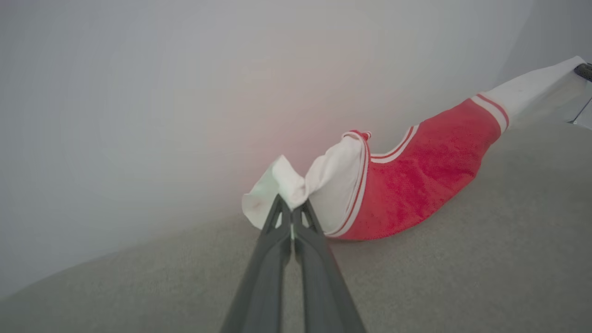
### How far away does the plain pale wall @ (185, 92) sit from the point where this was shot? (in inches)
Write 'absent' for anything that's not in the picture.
10.4

